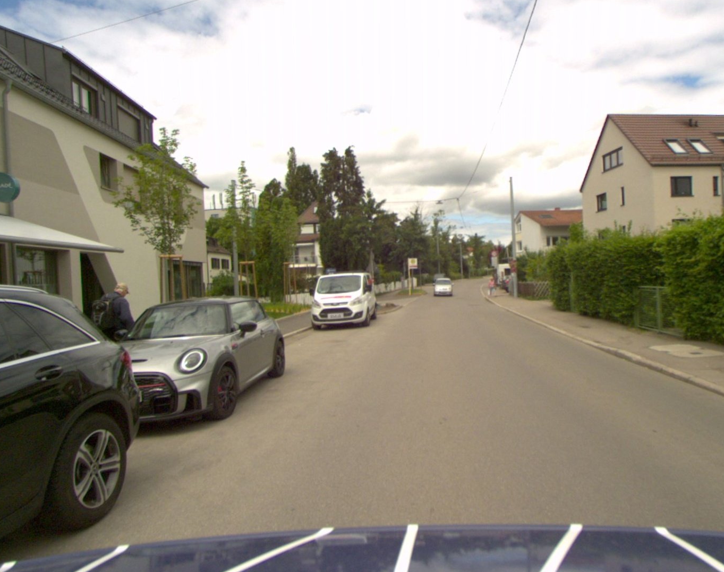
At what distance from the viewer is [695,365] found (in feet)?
25.5

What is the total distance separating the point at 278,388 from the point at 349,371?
1.53m

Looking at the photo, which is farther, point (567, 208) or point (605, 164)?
point (567, 208)

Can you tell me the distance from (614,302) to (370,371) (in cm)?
905

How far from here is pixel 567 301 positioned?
19002 mm

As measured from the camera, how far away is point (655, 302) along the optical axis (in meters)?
12.4

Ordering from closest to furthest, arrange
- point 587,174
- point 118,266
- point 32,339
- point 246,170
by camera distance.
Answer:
point 32,339 < point 118,266 < point 246,170 < point 587,174

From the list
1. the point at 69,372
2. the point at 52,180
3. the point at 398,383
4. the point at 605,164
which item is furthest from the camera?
the point at 605,164

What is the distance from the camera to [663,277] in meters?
12.3

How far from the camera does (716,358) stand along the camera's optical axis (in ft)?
27.1

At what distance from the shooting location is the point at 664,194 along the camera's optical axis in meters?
28.8

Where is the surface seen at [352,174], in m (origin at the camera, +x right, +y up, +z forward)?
(-0.52, 10.21, 44.67)

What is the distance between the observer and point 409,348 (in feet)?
37.6

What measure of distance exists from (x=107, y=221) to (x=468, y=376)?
15.1 meters

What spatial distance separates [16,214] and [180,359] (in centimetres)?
1087

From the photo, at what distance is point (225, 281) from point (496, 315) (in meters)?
29.2

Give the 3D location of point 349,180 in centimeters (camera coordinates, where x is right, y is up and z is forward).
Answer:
(-78, 970, 4491)

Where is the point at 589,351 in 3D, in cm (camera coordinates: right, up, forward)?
(531, -152, 1065)

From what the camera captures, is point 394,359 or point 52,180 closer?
point 394,359

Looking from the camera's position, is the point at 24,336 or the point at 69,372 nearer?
the point at 24,336

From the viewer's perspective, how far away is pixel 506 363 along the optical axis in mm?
9326

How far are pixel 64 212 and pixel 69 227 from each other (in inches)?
18.8

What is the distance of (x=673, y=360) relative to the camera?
27.3 ft
